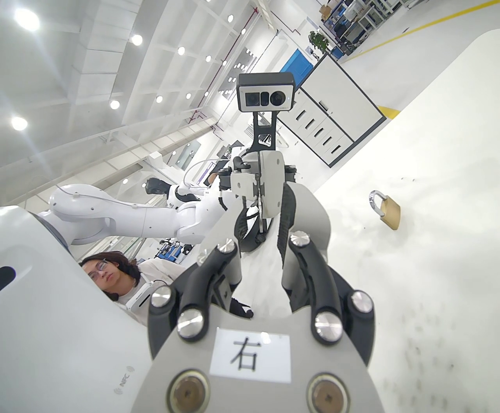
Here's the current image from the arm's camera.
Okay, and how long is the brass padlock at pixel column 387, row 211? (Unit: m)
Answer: My estimate is 0.063 meters.
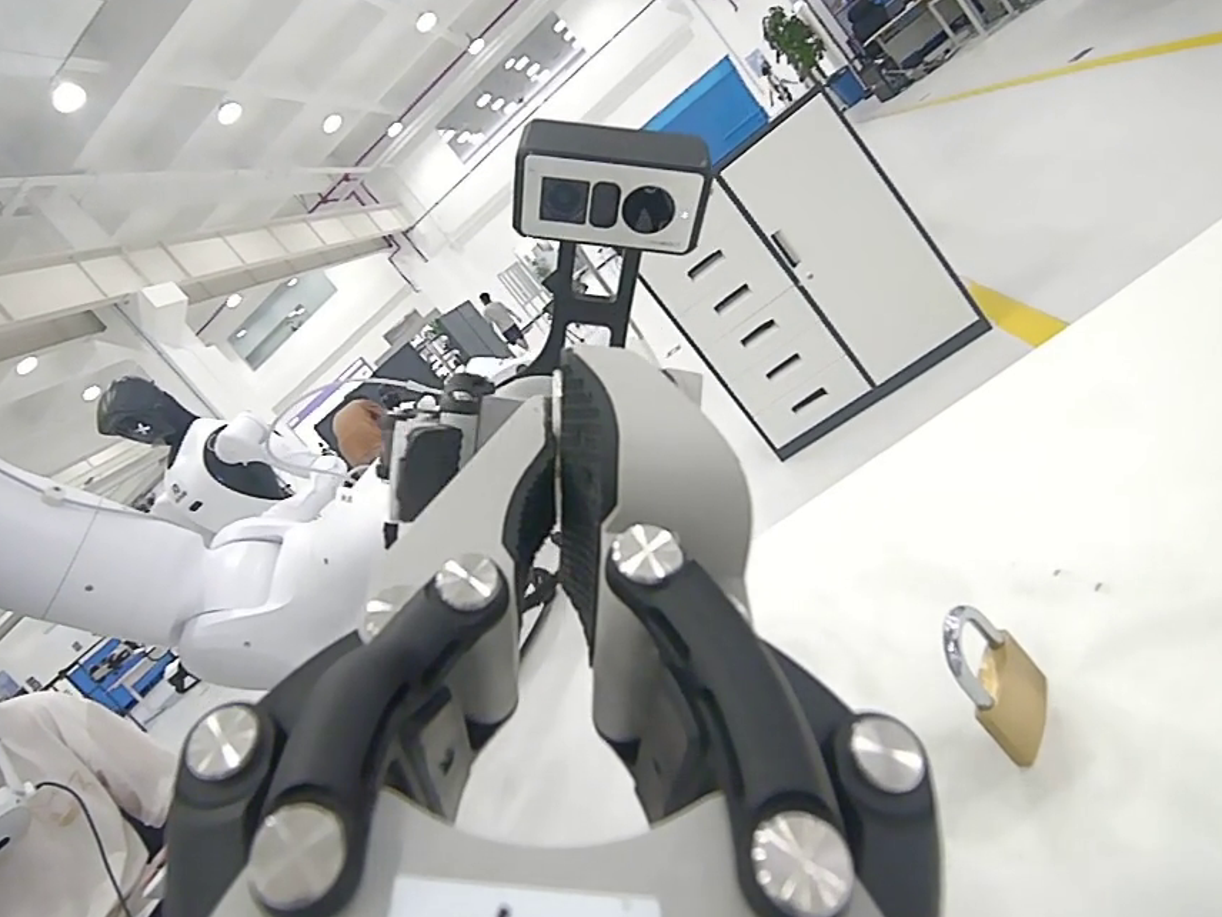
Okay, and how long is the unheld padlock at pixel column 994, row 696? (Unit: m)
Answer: My estimate is 0.065 meters.
